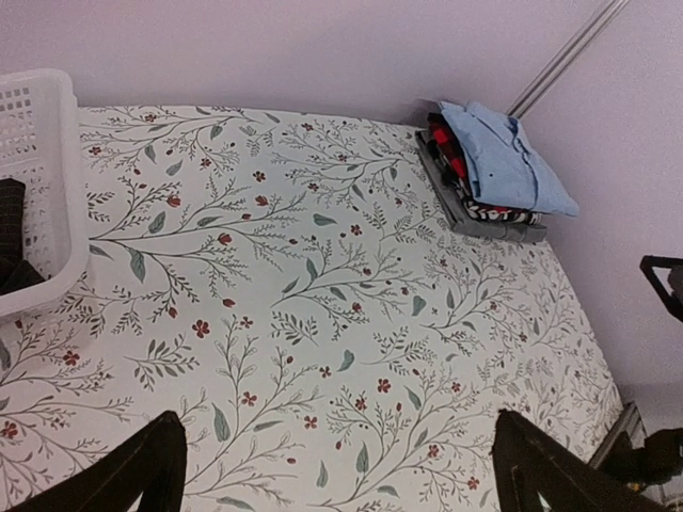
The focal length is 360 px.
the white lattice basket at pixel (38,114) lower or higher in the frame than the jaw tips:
higher
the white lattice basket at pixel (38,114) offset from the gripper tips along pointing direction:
25 centimetres
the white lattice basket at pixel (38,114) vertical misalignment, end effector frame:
up: 10 centimetres
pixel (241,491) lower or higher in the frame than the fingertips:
lower
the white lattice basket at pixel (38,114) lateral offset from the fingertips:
left: 32 centimetres
